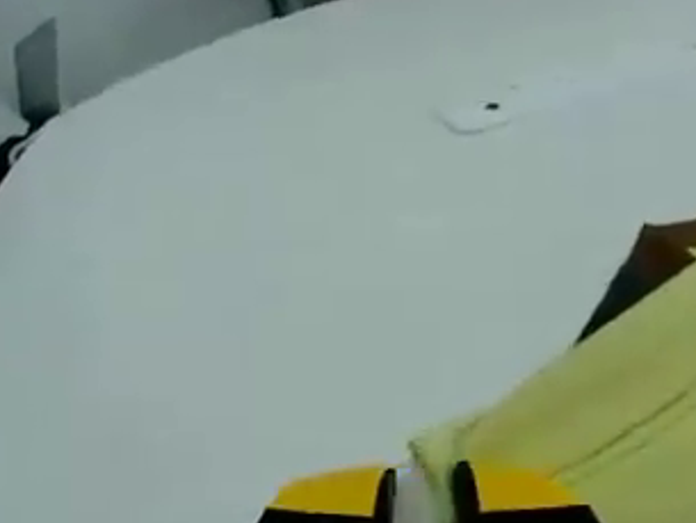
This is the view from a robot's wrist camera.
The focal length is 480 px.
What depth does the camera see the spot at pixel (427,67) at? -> 36.8 cm
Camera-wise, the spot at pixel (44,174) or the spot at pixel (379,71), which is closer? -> the spot at pixel (379,71)
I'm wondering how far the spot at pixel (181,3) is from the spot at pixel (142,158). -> 208.1 cm
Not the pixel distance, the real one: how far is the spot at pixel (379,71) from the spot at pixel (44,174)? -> 37.9 cm
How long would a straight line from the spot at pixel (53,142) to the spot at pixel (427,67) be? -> 51.4 cm
